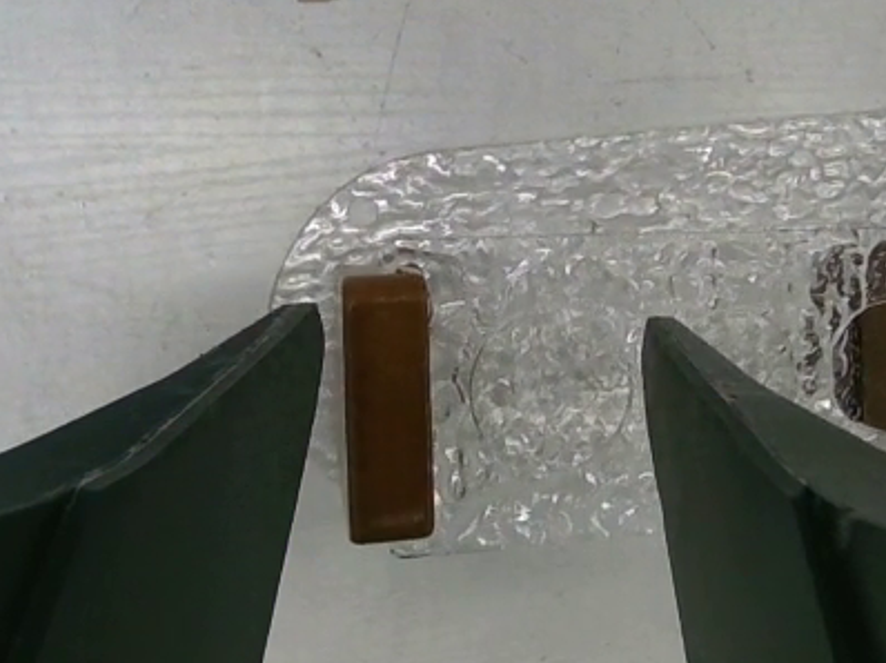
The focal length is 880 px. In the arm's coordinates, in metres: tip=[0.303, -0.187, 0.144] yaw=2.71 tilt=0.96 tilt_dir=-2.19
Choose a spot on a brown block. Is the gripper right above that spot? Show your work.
Brown block: at (386, 308)
Going straight down, the gripper lands at: (439, 319)
Offset right in the picture ~ -0.012 m
Offset up in the picture ~ 0.002 m
Picture right, in the arm's axes = (cos(yaw), sin(yaw)) = (cos(2.71), sin(2.71)) = (-0.908, 0.418)
Picture up, in the arm's axes = (-sin(yaw), cos(yaw)) = (-0.418, -0.908)
Move = offset right * picture right + offset up * picture up = -0.012 * (-0.908, 0.418) + 0.002 * (-0.418, -0.908) = (0.010, -0.007) m
Target = tip + move = (0.303, -0.187) + (0.010, -0.007) = (0.313, -0.194) m
Length of the move = sqrt(0.010**2 + (-0.007)**2) = 0.012 m
Lined up (within 0.02 m)? 0.012 < 0.02, so yes
